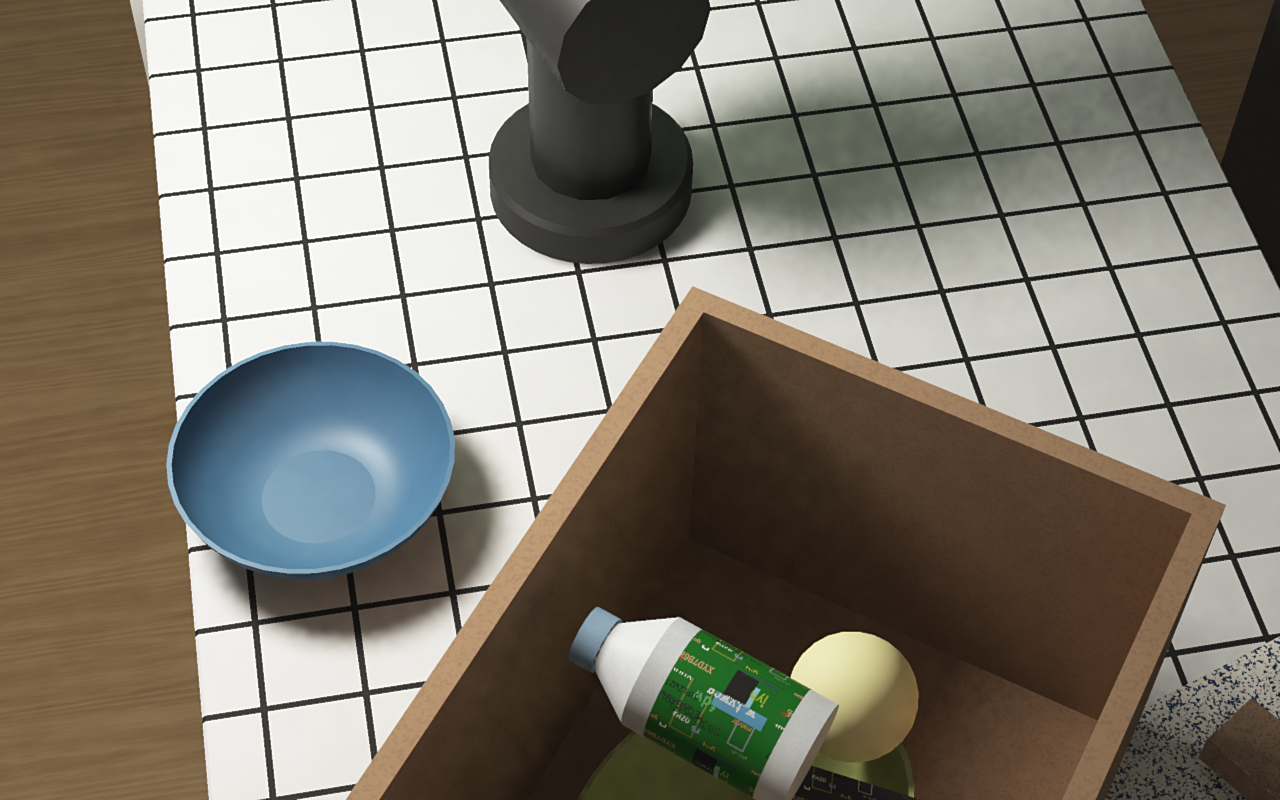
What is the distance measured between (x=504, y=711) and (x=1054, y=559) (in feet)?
1.004

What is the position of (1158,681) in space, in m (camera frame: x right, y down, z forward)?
(0.305, 0.166, 1.299)

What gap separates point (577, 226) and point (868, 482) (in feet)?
1.109

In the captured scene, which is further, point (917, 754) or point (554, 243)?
point (554, 243)

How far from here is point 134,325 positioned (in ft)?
8.359

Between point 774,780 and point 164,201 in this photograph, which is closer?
point 774,780

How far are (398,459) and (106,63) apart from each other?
5.235 ft

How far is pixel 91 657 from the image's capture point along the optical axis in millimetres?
2280

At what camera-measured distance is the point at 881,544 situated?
125.3 centimetres

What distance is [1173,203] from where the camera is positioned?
153.1 cm

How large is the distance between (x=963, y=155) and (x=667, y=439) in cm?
44.9

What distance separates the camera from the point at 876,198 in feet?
5.016

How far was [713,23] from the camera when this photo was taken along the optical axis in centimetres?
163.2

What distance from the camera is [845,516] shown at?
4.100ft

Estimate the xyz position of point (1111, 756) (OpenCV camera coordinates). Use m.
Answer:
(0.218, 0.164, 1.018)

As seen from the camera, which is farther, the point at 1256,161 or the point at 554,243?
the point at 1256,161

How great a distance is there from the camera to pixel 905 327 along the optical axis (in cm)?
145.9
